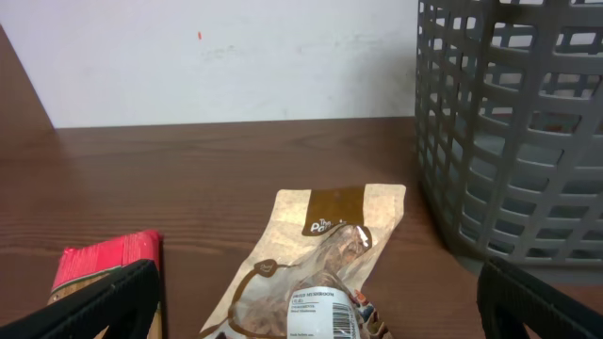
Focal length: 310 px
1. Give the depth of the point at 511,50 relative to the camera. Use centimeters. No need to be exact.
17 centimeters
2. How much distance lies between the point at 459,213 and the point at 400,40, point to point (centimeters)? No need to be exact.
38 centimeters
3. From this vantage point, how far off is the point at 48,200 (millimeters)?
429 millimeters
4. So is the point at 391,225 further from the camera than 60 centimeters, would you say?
no
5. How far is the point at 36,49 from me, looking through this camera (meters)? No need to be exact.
0.57 meters
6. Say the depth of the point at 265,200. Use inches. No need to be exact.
16 inches
